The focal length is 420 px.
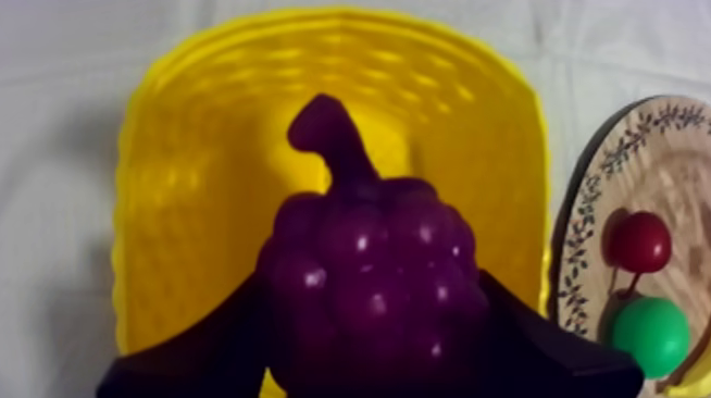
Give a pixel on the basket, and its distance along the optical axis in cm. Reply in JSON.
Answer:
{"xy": [188, 157], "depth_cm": 22.1}

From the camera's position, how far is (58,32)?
26.4cm

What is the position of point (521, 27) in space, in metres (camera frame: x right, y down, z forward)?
(0.131, -0.136, 0.295)

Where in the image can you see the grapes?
(368, 282)

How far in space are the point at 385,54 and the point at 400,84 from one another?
31mm

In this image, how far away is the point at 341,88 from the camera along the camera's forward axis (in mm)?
258

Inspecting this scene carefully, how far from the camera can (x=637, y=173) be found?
11.51 inches

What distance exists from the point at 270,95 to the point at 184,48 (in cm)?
8.9

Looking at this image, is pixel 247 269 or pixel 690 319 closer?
pixel 247 269

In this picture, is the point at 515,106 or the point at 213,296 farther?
the point at 213,296

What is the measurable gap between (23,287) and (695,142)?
1.981 ft

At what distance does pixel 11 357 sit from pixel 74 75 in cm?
24.5

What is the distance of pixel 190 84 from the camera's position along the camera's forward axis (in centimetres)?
19.1

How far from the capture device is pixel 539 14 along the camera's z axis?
11.71 inches

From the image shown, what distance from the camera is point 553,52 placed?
29.7 centimetres

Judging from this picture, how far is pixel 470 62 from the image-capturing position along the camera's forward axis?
191 mm

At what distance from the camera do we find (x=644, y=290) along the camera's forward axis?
0.965 ft

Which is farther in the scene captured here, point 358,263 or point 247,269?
point 247,269

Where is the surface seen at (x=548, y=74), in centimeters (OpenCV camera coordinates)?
(15.2, -9.8, 29.6)
